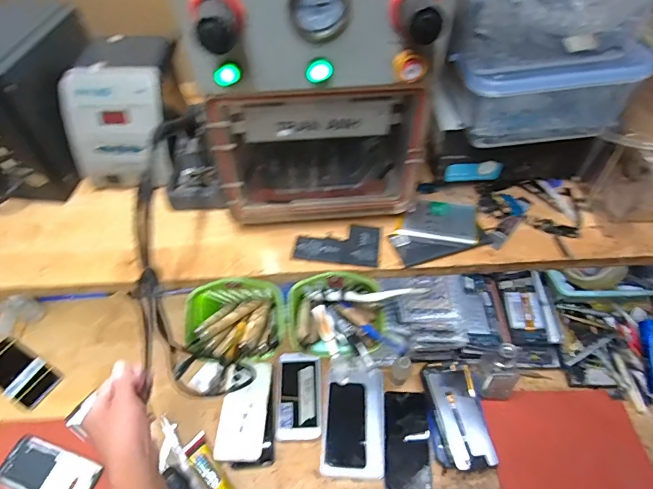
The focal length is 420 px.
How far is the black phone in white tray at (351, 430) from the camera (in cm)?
74.0
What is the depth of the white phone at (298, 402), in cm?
76.6
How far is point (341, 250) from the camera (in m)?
0.48
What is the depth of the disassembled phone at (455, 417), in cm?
73.3
